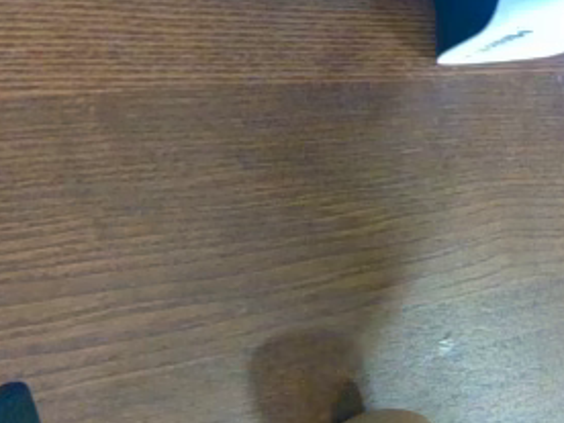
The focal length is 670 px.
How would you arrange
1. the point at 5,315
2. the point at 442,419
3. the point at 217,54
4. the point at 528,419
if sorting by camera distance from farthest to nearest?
1. the point at 528,419
2. the point at 442,419
3. the point at 217,54
4. the point at 5,315

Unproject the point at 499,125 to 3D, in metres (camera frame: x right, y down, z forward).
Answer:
(0.110, -0.043, 0.321)

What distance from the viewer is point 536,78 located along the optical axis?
33.0 centimetres

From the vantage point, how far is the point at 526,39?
0.276 meters

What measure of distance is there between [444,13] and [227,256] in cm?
14.4

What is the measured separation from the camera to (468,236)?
31.8cm

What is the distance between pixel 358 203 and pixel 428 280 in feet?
0.176

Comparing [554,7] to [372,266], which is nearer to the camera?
[554,7]

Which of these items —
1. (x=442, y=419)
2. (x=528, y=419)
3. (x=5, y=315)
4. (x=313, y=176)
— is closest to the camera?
(x=5, y=315)

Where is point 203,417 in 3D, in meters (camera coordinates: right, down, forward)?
(-0.030, 0.081, 0.270)

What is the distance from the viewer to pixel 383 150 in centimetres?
29.5

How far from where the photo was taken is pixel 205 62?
0.260m

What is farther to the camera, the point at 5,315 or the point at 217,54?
the point at 217,54

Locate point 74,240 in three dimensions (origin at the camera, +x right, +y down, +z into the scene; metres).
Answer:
(-0.072, 0.010, 0.247)

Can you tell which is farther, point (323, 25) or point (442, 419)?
point (442, 419)

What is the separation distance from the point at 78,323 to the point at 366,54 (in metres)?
0.159

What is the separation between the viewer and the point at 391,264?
301mm

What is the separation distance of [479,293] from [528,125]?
0.296 feet

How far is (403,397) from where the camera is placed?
30.9 centimetres

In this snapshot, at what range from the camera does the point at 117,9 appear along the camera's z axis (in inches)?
9.71

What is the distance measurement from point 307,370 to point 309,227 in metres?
0.061

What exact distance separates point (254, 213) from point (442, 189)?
95 millimetres

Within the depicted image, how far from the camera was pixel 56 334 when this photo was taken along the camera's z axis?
247 mm
